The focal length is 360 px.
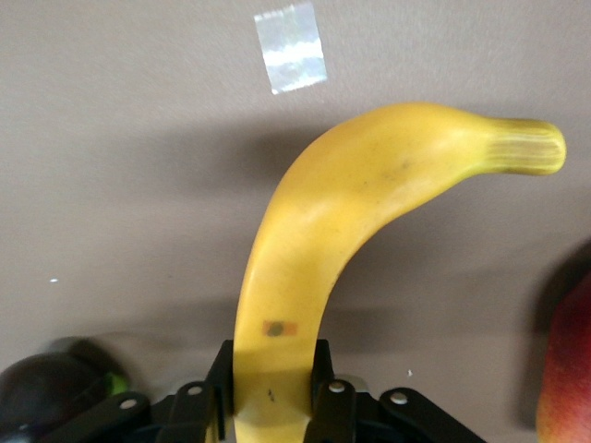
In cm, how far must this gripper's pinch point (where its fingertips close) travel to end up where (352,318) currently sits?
4.4

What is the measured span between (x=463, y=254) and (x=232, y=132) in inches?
4.65

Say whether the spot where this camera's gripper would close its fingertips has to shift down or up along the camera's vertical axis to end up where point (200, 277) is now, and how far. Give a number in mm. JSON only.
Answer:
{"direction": "up", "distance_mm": 37}

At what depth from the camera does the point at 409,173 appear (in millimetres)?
112

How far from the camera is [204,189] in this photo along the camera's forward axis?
161 millimetres

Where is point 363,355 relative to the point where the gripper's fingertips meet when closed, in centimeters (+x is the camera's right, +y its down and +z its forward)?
(4.4, 0.6, 2.3)

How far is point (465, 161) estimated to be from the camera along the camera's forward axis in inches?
4.55

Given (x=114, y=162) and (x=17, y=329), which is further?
(x=17, y=329)

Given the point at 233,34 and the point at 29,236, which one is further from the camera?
the point at 29,236

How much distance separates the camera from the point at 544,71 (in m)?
0.14

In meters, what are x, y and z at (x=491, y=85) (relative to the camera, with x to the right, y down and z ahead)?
(0.077, -0.056, 0.142)

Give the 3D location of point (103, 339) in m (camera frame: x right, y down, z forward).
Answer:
(-0.104, 0.061, 0.191)

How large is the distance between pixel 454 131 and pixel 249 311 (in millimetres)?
90

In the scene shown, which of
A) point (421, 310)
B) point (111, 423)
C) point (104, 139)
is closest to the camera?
point (111, 423)

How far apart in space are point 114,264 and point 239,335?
0.283ft

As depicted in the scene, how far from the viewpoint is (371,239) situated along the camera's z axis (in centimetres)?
16.6

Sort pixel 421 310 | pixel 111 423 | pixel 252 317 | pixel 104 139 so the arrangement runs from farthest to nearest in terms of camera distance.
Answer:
pixel 421 310 > pixel 104 139 > pixel 252 317 > pixel 111 423

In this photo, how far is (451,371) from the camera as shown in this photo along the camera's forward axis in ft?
0.62

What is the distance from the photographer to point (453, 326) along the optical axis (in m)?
0.18

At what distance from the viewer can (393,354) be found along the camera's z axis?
18.6 centimetres

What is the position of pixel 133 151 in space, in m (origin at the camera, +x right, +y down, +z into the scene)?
(-0.073, -0.032, 0.157)

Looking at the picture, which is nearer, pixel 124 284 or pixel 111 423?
pixel 111 423

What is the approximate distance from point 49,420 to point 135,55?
159 mm

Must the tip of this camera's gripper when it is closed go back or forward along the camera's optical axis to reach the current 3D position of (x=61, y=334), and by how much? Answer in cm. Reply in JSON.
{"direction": "forward", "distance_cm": 2.7}

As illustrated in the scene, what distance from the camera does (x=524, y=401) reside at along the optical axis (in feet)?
0.63

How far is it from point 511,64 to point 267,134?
0.329 ft

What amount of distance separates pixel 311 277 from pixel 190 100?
9.0 cm
